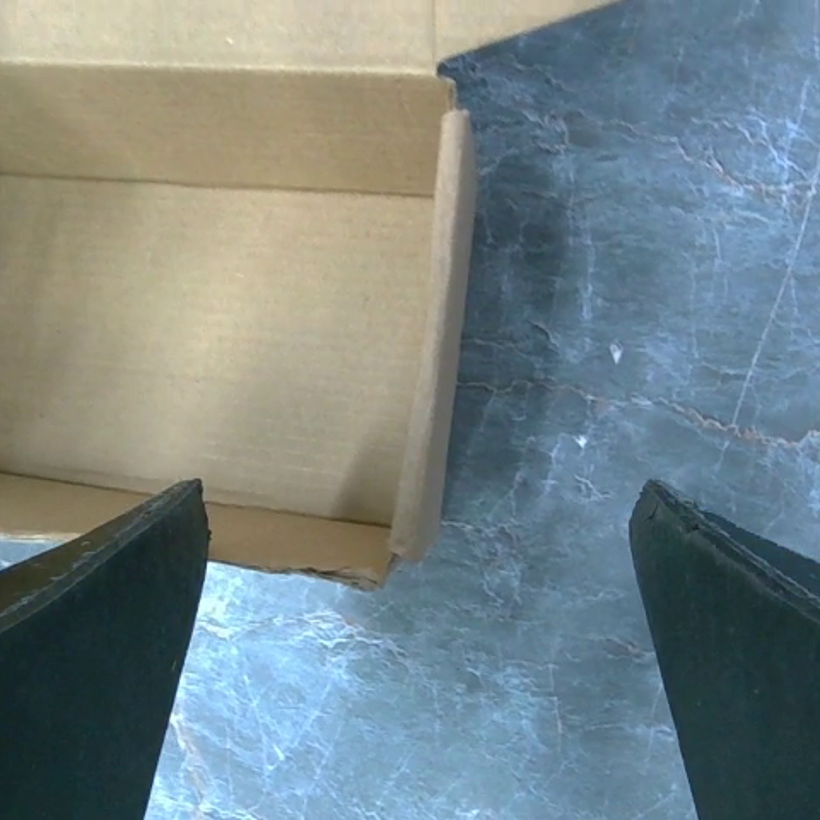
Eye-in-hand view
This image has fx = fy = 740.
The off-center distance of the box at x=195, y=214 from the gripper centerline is 63 mm to the left.
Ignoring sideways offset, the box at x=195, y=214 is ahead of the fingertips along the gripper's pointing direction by 93 mm.
